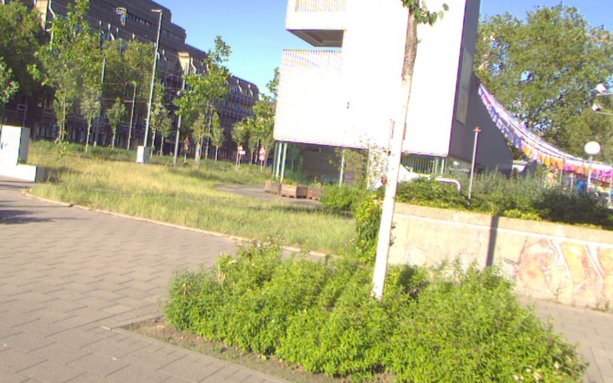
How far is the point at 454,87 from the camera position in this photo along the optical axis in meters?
32.5

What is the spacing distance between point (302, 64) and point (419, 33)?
30.5m

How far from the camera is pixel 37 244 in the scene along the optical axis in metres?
7.35

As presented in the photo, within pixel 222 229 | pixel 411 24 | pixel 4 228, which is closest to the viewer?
pixel 411 24

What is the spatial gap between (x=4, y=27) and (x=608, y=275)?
7444 cm

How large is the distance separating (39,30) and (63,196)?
7027 cm

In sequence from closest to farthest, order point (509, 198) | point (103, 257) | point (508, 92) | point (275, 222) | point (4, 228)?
point (103, 257) → point (4, 228) → point (275, 222) → point (509, 198) → point (508, 92)

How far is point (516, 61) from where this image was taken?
7167cm

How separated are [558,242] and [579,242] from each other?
226 mm

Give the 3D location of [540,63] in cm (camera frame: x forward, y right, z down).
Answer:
(6898, 2350, -1275)

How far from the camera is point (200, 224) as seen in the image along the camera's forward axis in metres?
10.8

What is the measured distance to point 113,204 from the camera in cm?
1179

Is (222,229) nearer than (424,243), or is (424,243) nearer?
(424,243)

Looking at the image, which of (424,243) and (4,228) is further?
(424,243)

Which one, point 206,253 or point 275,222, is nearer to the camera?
point 206,253

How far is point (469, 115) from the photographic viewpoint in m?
37.3

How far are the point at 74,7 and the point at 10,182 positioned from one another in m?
11.3

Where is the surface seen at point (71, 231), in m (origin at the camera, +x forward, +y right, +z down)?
(8.54, -3.27, 0.54)

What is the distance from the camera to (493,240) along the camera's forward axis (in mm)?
8788

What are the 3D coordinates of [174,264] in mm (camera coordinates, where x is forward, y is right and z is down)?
(7378, -1566, 820)

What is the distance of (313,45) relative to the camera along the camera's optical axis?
1561 inches

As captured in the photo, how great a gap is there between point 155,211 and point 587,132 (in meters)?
64.9

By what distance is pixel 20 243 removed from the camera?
7.30m
